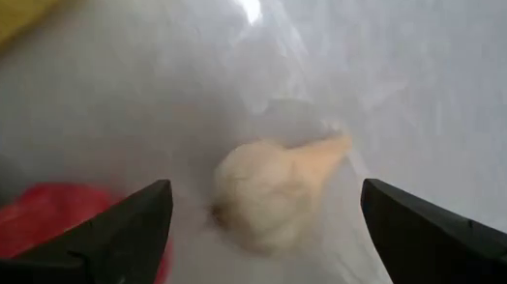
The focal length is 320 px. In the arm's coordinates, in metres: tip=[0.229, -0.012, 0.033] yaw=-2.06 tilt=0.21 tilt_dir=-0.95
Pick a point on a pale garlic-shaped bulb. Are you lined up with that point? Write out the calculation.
Pale garlic-shaped bulb: at (275, 189)
Going straight down, the gripper lands at: (249, 164)
Error right in the picture ~ 0.013 m
Error up in the picture ~ -0.012 m
Picture right, in the arm's axes = (cos(yaw), sin(yaw)) = (cos(-2.06), sin(-2.06)) = (-0.470, -0.883)
Picture up, in the arm's axes = (-sin(yaw), cos(yaw)) = (0.883, -0.470)
Move = error right * picture right + error up * picture up = 0.013 * (-0.470, -0.883) + (-0.012) * (0.883, -0.470) = (-0.017, -0.006) m
New position = tip + move = (0.229, -0.012) + (-0.017, -0.006) = (0.212, -0.018) m
Distance to move = sqrt((-0.017)**2 + (-0.006)**2) = 0.018 m
Lined up (within 0.02 m)? 0.018 < 0.02, so yes
